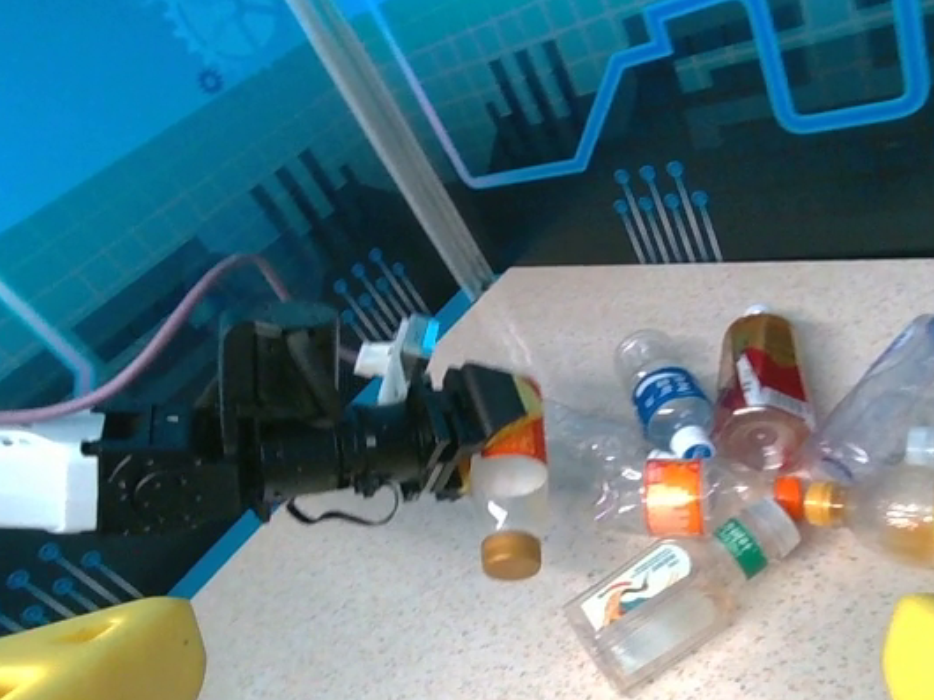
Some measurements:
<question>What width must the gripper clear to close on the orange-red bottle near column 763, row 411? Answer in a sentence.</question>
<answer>The orange-red bottle near column 763, row 411 measures 6.3 centimetres across.</answer>
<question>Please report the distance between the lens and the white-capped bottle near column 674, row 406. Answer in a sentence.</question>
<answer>The distance between the lens and the white-capped bottle near column 674, row 406 is 57.1 centimetres.</answer>
